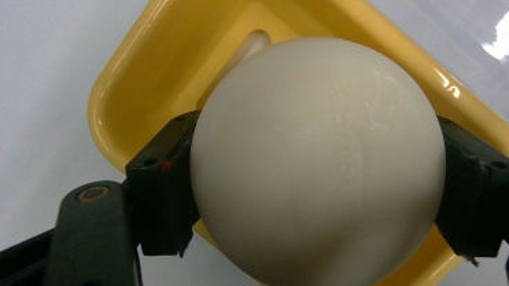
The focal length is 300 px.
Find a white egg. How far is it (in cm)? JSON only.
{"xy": [318, 157], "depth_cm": 6.9}
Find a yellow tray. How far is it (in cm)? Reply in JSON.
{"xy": [185, 24], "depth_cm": 10.7}
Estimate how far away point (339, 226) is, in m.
0.071
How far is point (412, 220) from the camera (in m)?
0.074
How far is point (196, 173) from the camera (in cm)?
8.0
